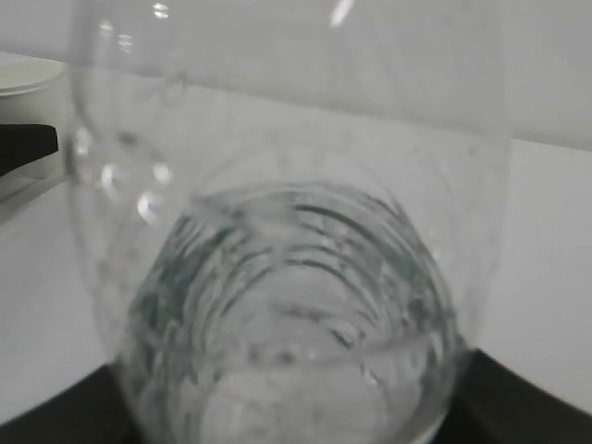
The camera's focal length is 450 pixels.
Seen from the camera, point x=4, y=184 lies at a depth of 39.1 centimeters.
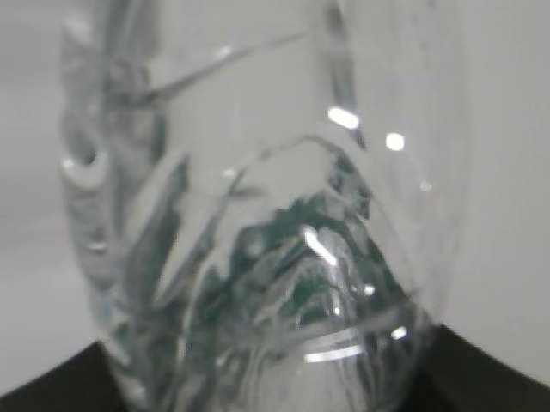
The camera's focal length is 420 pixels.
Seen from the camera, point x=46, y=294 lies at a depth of 27.7 centimeters.
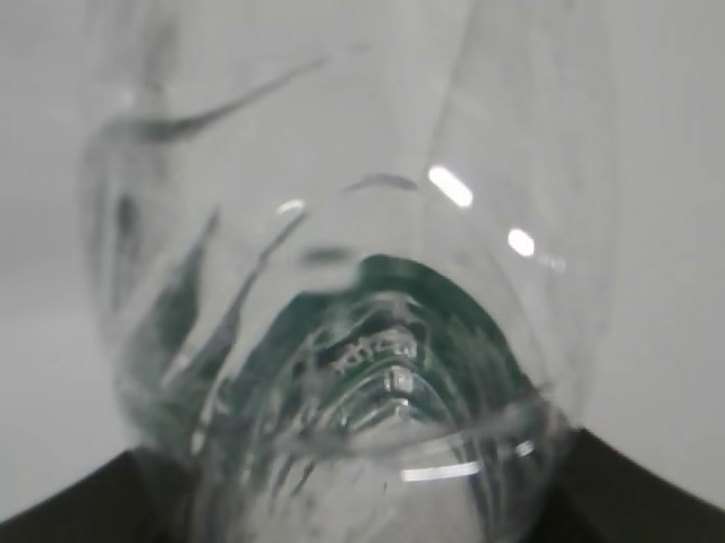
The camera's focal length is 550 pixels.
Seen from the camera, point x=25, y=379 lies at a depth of 27.9 centimeters.
